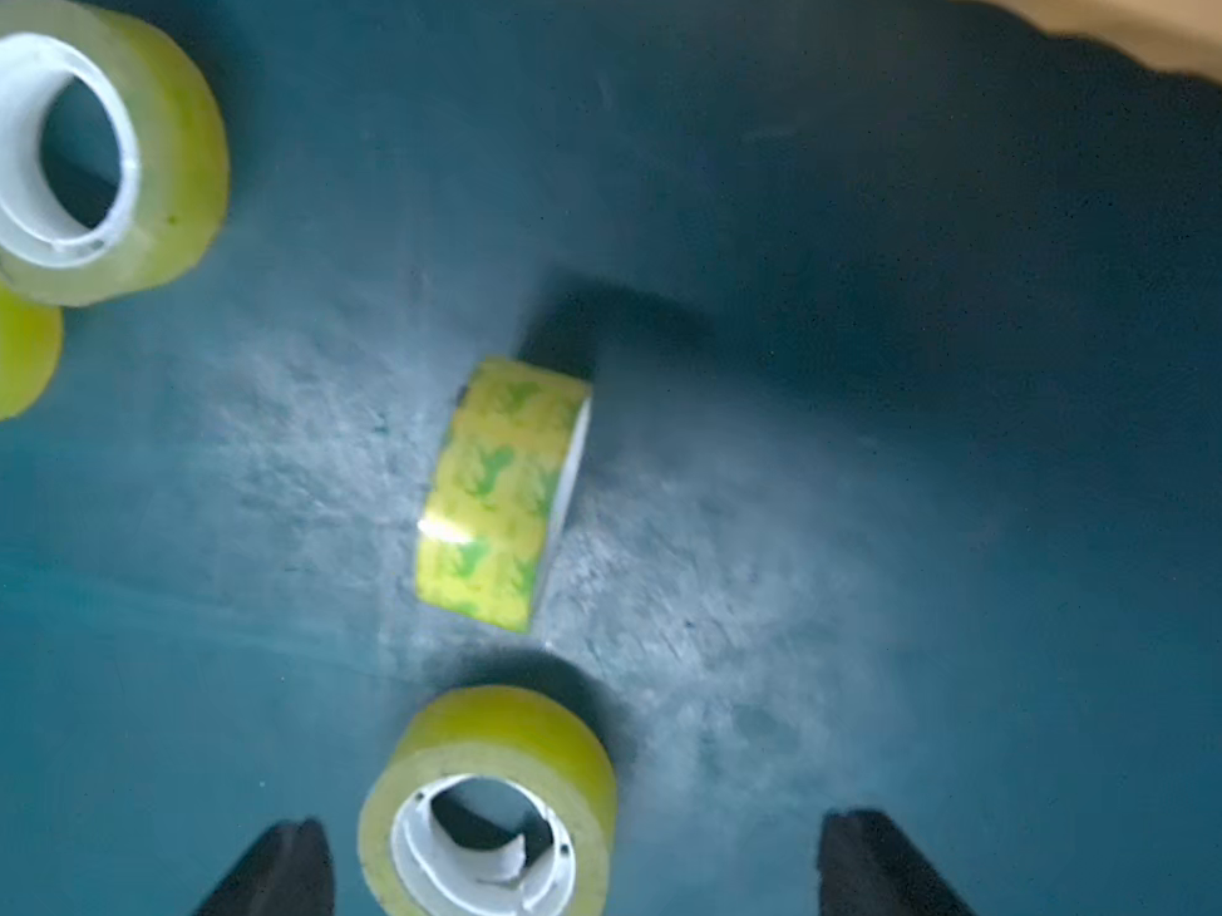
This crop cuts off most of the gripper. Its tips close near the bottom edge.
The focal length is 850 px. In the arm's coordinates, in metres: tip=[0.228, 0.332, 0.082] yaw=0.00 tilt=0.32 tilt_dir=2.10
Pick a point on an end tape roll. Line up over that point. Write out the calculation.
End tape roll: at (501, 915)
Spot straight below the gripper: (616, 630)
Offset right in the image ~ -0.021 m
Offset up in the image ~ -0.052 m
Image right, in the arm's axes = (cos(yaw), sin(yaw)) = (cos(0.00), sin(0.00)) = (1.000, 0.000)
Image up, in the arm's axes = (-sin(yaw), cos(yaw)) = (0.000, 1.000)
Move = offset right * image right + offset up * image up = -0.021 * (1.000, 0.000) + (-0.052) * (0.000, 1.000) = (-0.021, -0.052) m
New position = tip + move = (0.228, 0.332) + (-0.021, -0.052) = (0.207, 0.280) m
Distance to move = sqrt((-0.021)**2 + (-0.052)**2) = 0.056 m
Lined up before moving (within 0.02 m)? 0.056 >= 0.02, so no
